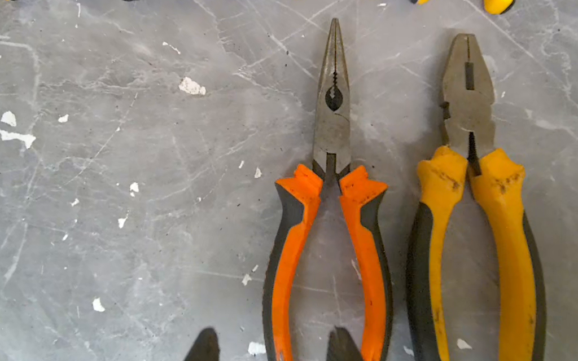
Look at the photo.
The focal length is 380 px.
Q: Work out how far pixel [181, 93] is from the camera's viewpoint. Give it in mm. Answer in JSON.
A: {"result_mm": 204}
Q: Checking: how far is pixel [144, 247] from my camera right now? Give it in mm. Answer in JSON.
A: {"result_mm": 194}
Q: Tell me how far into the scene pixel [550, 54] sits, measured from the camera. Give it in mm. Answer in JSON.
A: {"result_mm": 212}
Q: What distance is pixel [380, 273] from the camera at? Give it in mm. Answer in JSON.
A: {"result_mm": 180}
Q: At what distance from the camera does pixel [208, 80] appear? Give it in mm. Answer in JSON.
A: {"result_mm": 205}
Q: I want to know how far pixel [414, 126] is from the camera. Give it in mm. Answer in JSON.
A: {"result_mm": 206}
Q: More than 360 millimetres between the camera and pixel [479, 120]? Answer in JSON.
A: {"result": false}
